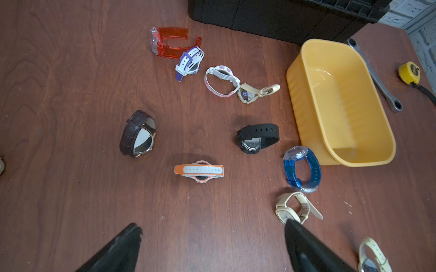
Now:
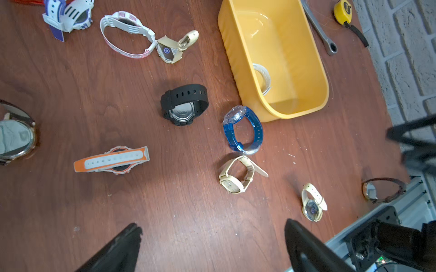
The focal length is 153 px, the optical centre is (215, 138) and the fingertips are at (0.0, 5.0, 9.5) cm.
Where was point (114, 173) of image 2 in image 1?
[196, 180]
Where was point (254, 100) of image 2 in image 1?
[317, 143]
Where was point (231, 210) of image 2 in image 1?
[282, 242]
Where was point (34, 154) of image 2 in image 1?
[149, 154]
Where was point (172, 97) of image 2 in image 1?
[251, 131]
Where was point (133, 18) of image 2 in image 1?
[228, 70]
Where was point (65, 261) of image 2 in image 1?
[151, 241]
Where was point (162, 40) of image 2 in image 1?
[243, 86]
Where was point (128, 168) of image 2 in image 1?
[206, 179]
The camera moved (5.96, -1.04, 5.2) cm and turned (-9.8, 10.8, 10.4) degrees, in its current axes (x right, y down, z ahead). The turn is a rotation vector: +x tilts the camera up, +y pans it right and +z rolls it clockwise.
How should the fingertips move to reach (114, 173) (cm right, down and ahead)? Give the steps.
Same point in image 1: (196, 180)
Lens distortion: small
With the camera's turn undone = (196, 180) rotated by (9.8, -10.8, -10.4) degrees = (173, 159)
Parallax in x = 173 - 114 = 59 px
Pixels from centre = 173 - 215 = -42 px
Depth = (focal length * move right - pixels from centre * move ahead) / parallax = (153 * 5.96 - (-42) * 5.2) / 59 = (911.88 - (-218.4)) / 59 = 1130.28 / 59 = 19.2 cm
Right of the camera ≈ -12.7 cm
Down from the camera ≈ 4.1 cm
From the fingertips = (right, down, depth) - fingertips = (-12.7, 4.1, 19.2) - (0.0, 5.0, 9.5) = (-12.7, -0.9, 9.7) cm
Between the fingers? no
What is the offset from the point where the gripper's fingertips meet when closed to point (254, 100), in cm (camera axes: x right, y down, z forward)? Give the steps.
Same point in image 1: (317, 143)
Lens distortion: small
With the camera's turn undone = (317, 143) rotated by (9.8, -10.8, -10.4) degrees = (278, 103)
Parallax in x = 278 - 254 = 24 px
Pixels from centre = 278 - 215 = 63 px
Depth = (focal length * move right - pixels from centre * move ahead) / parallax = (153 * 5.96 - 63 * 5.2) / 24 = (911.88 - 327.6) / 24 = 584.28 / 24 = 24.3 cm
Right of the camera ≈ 6.2 cm
Down from the camera ≈ -5.7 cm
From the fingertips = (right, down, depth) - fingertips = (6.2, -5.7, 24.3) - (0.0, 5.0, 9.5) = (6.2, -10.7, 14.8) cm
Between the fingers? no
